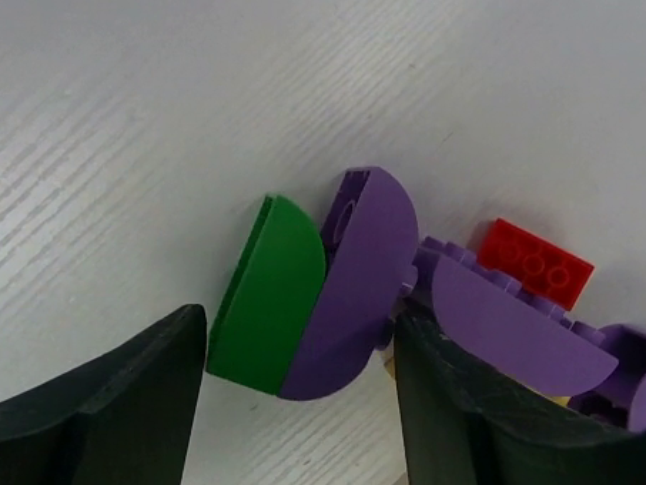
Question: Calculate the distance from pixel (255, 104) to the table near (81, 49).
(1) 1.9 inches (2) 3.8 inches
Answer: 1

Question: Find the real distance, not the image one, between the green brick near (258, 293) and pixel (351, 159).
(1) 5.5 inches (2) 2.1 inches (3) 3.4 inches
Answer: 2

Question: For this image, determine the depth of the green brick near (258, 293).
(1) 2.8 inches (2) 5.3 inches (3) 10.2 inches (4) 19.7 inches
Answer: 2

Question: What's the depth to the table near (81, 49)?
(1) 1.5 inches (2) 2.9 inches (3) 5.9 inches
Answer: 3

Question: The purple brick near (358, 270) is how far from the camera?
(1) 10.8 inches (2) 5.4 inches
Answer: 2

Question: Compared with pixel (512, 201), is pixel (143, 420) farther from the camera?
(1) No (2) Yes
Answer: 1

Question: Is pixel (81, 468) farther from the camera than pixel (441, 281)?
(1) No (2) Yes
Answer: 1

